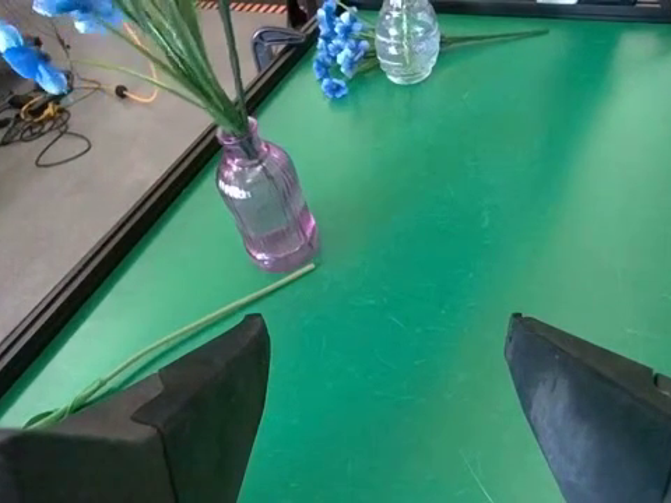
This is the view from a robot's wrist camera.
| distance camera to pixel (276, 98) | 22.5 in |
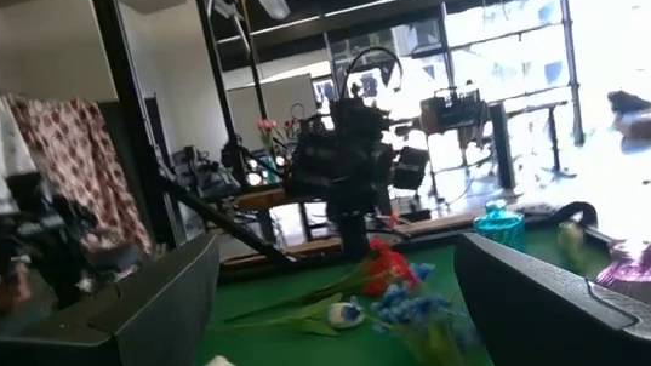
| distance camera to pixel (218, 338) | 21.7 in |
